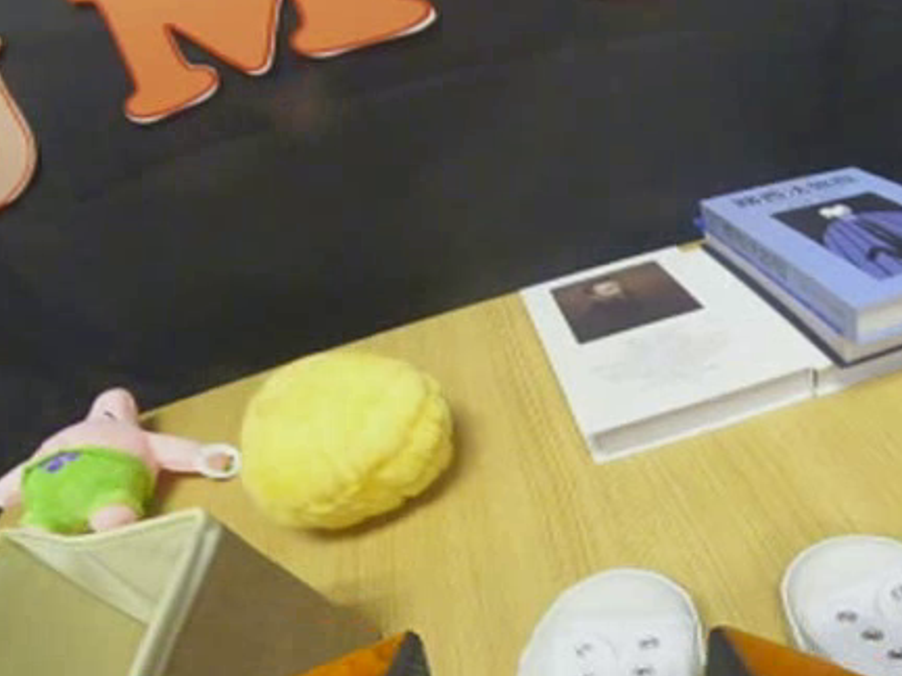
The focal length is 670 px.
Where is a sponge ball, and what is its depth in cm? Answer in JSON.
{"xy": [343, 441], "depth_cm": 39.4}
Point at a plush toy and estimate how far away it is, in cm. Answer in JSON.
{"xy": [84, 483], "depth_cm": 48.7}
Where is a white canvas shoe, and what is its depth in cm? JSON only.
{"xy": [890, 614], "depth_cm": 20.0}
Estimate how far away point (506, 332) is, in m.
0.592
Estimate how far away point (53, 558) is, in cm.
31.5
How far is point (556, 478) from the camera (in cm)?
40.4
